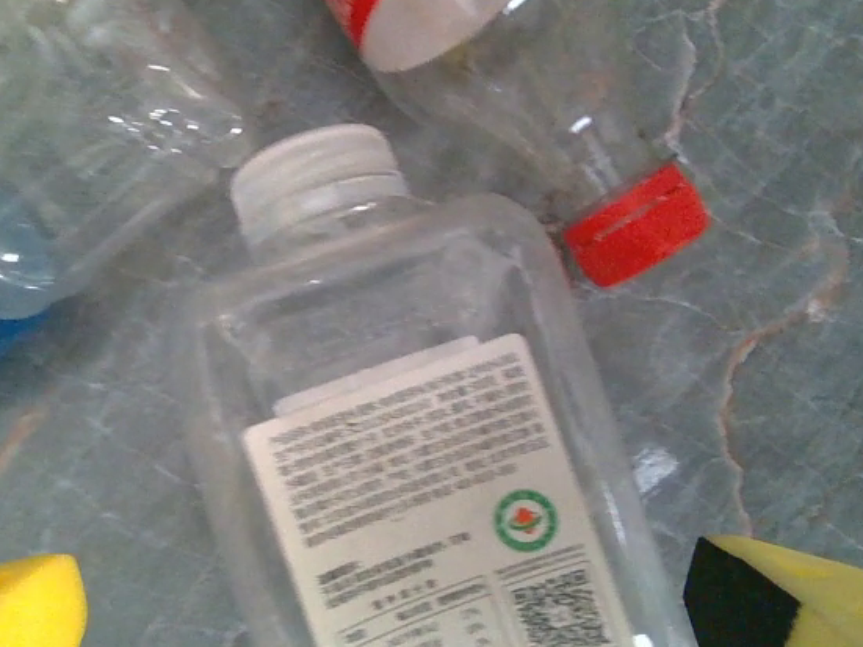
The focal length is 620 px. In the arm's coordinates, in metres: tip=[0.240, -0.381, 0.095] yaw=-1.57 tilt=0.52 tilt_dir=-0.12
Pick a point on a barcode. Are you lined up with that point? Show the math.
Barcode: at (558, 610)
Spot straight below the gripper: (373, 525)
Gap right in the image: about 0.037 m
Gap up in the image: about -0.018 m
Image right, in the arm's axes = (cos(yaw), sin(yaw)) = (cos(-1.57), sin(-1.57)) = (0.001, -1.000)
Image up, in the arm's axes = (-sin(yaw), cos(yaw)) = (1.000, 0.001)
Move = gap right * image right + gap up * image up = 0.037 * (0.001, -1.000) + (-0.018) * (1.000, 0.001) = (-0.018, -0.037) m
New position = tip + move = (0.240, -0.381) + (-0.018, -0.037) = (0.222, -0.418) m
Distance to move = sqrt((-0.018)^2 + (-0.037)^2) = 0.041 m
Lined up (within 0.02 m)? 0.041 >= 0.02, so no
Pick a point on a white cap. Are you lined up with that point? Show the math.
White cap: at (328, 168)
Spot straight below the gripper: (373, 525)
Gap right in the image: about -0.009 m
Gap up in the image: about 0.074 m
Image right, in the arm's axes = (cos(yaw), sin(yaw)) = (cos(-1.57), sin(-1.57)) = (0.001, -1.000)
Image up, in the arm's axes = (-sin(yaw), cos(yaw)) = (1.000, 0.001)
Move = gap right * image right + gap up * image up = -0.009 * (0.001, -1.000) + 0.074 * (1.000, 0.001) = (0.074, 0.009) m
New position = tip + move = (0.240, -0.381) + (0.074, 0.009) = (0.314, -0.372) m
Distance to move = sqrt(0.074^2 + 0.009^2) = 0.075 m
Lined up (within 0.02 m)? 0.075 >= 0.02, so no
